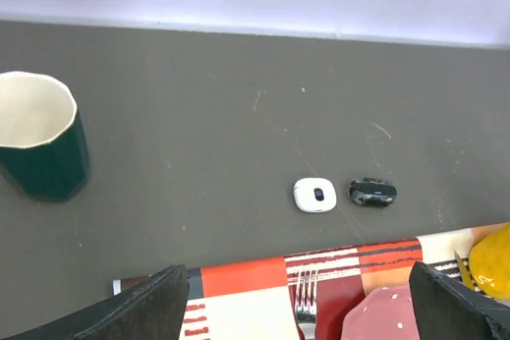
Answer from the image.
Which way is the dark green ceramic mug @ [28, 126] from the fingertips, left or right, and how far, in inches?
Left: 9.8 in.
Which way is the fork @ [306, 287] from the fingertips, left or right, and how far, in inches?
Right: 0.4 in.
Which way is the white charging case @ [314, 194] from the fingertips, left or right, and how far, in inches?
Right: 0.8 in.
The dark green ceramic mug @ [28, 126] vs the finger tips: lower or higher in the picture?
Higher.
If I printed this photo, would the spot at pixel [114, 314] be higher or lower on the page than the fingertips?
Lower.
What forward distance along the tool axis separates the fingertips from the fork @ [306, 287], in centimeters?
14.4 cm.
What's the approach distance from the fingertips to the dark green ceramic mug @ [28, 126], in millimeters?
212 mm.
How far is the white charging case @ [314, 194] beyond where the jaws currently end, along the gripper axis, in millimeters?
255 mm.
